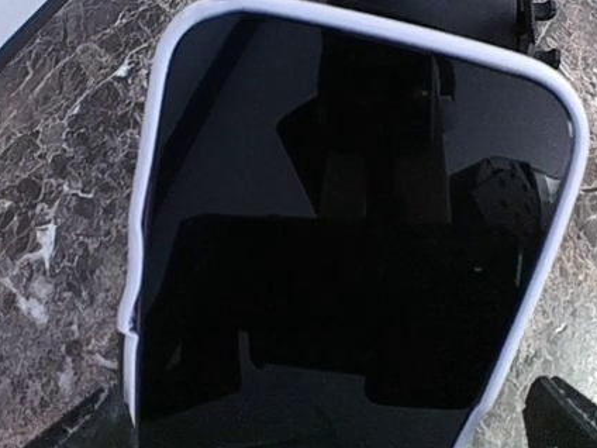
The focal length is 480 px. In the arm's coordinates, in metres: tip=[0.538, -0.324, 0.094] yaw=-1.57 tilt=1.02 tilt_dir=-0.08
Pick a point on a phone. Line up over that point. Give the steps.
Phone: pixel (349, 217)
Spot straight below the gripper: (332, 415)
Offset right in the picture ≈ -0.002 m
Offset up in the picture ≈ 0.030 m
Picture right, in the arm's axes = (cos(yaw), sin(yaw)) = (cos(-1.57), sin(-1.57)) = (0.001, -1.000)
Picture up, in the arm's axes = (-sin(yaw), cos(yaw)) = (1.000, 0.001)
Move = offset right × picture right + offset up × picture up = -0.002 × (0.001, -1.000) + 0.030 × (1.000, 0.001) = (0.030, 0.002) m
New position = tip + move = (0.538, -0.324) + (0.030, 0.002) = (0.568, -0.322) m
Distance to move = √(0.030² + 0.002²) = 0.030 m
Lined up before the move (within 0.02 m)? 0.030 ≥ 0.02, so no
